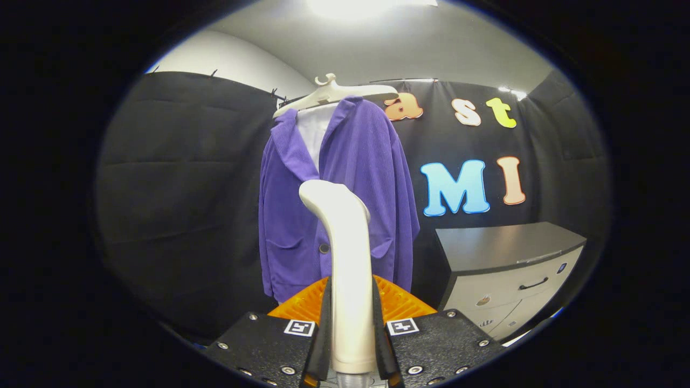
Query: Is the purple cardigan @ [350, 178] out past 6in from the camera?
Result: yes
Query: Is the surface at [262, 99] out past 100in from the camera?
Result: no
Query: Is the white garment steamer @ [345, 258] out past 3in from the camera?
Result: yes
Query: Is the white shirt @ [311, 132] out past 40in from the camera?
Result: no
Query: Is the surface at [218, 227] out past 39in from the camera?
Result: no
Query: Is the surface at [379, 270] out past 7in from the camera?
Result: yes
